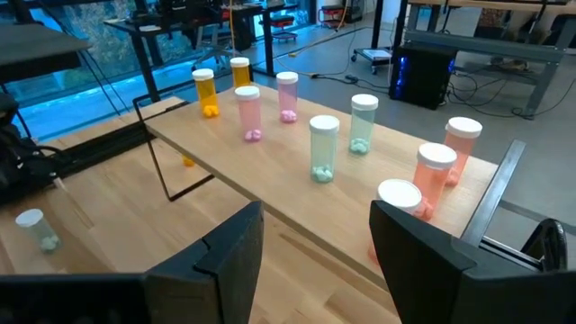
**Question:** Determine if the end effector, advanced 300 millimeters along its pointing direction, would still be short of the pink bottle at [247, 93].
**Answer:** nope

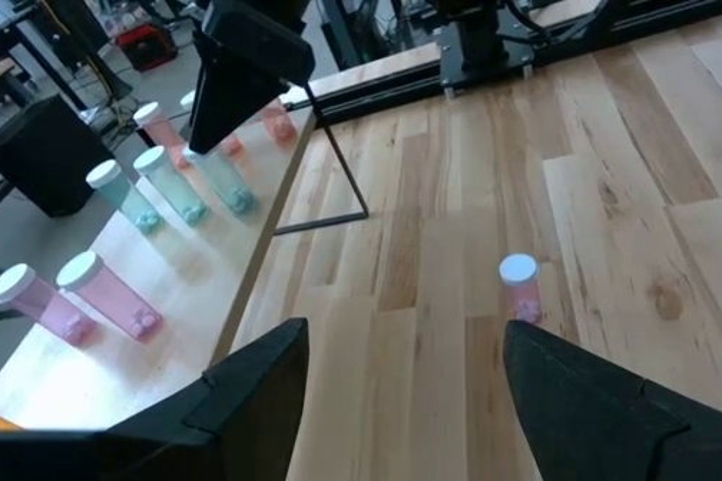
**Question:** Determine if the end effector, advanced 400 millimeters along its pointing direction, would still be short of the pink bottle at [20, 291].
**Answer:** nope

